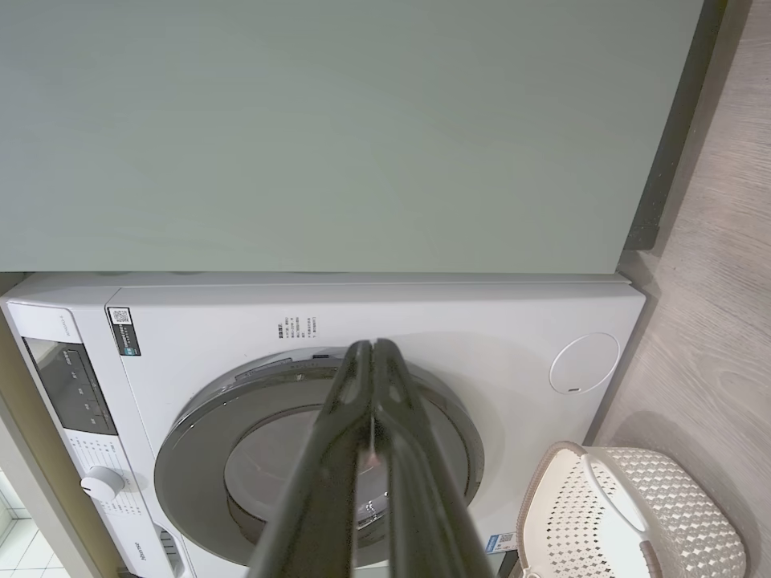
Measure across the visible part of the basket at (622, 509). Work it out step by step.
Physical size ≈ 28.3 cm
Opposite edges: (521, 509), (719, 509)
Size in pixels = 719 - 521 = 198 px
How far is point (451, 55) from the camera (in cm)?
40.1
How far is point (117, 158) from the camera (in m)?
0.399
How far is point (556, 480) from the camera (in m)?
0.638
